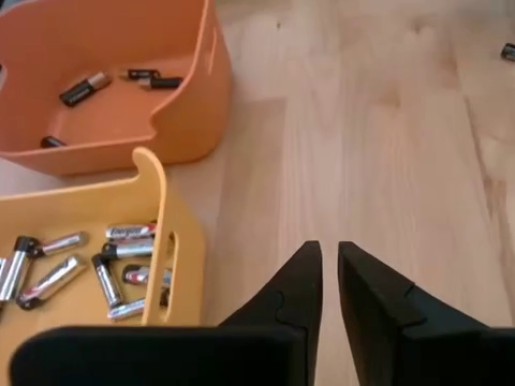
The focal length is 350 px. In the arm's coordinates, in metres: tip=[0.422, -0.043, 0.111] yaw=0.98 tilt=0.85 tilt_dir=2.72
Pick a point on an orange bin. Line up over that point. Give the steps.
Orange bin: pixel (54, 41)
Going straight down, the gripper lands at: (357, 315)
Offset right in the picture ≈ -0.257 m
Offset up in the picture ≈ 0.239 m
Picture right, in the arm's axes = (cos(yaw), sin(yaw)) = (cos(0.98), sin(0.98)) = (0.557, 0.830)
Picture up, in the arm's axes = (-sin(yaw), cos(yaw)) = (-0.830, 0.557)
Move = offset right × picture right + offset up × picture up = -0.257 × (0.557, 0.830) + 0.239 × (-0.830, 0.557) = (-0.342, -0.080) m
Target = tip + move = (0.422, -0.043) + (-0.342, -0.080) = (0.080, -0.123) m
Distance to move = √((-0.342)² + (-0.080)²) = 0.351 m
Lined up before moving (within 0.02 m)? 0.351 ≥ 0.02, so no
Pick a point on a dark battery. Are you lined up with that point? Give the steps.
Dark battery: pixel (84, 89)
Going straight down, the gripper lands at: (357, 315)
Offset right in the picture ≈ -0.246 m
Offset up in the picture ≈ 0.213 m
Picture right, in the arm's axes = (cos(yaw), sin(yaw)) = (cos(0.98), sin(0.98)) = (0.557, 0.830)
Picture up, in the arm's axes = (-sin(yaw), cos(yaw)) = (-0.830, 0.557)
Move = offset right × picture right + offset up × picture up = -0.246 × (0.557, 0.830) + 0.213 × (-0.830, 0.557) = (-0.314, -0.086) m
Target = tip + move = (0.422, -0.043) + (-0.314, -0.086) = (0.108, -0.129) m
Distance to move = √((-0.314)² + (-0.086)²) = 0.326 m
Lined up (within 0.02 m)? 0.326 ≥ 0.02, so no
